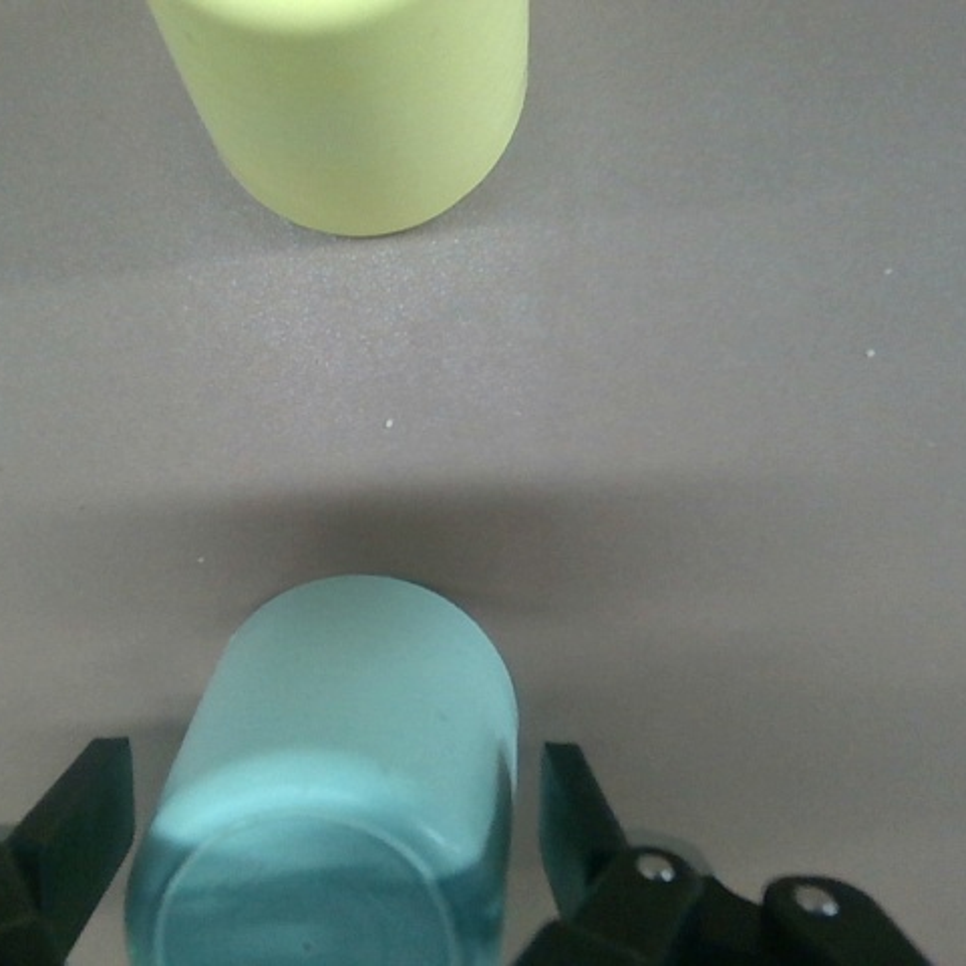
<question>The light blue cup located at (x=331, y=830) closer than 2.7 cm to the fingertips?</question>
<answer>no</answer>
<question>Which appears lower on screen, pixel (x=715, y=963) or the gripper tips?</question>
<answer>In the picture, pixel (x=715, y=963) appears lower than the gripper tips.</answer>
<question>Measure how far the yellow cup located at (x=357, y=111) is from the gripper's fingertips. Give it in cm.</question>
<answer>12.6 cm from the fingertips.</answer>
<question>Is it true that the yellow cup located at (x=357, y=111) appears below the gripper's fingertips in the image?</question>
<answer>No.</answer>
